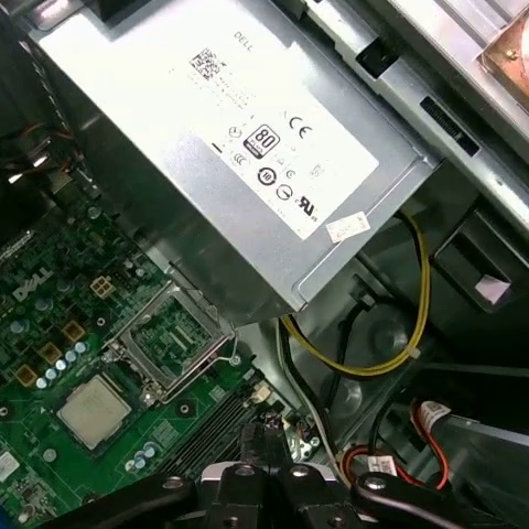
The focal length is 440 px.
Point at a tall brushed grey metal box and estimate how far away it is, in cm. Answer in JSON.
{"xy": [239, 143], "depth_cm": 15.3}
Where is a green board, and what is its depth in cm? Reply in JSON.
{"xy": [73, 281], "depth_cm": 27.4}
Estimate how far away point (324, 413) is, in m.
0.278
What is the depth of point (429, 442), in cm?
22.2
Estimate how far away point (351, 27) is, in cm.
15.6
